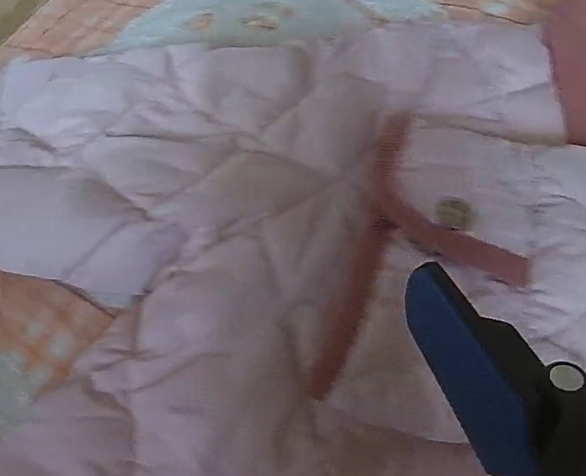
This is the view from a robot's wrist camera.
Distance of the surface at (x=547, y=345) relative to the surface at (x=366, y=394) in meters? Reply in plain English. The distance is about 0.07 metres.
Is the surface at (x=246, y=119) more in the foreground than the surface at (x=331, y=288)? No
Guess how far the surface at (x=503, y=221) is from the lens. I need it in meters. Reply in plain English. Depth: 0.19 metres.
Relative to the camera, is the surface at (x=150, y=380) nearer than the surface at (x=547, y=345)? No
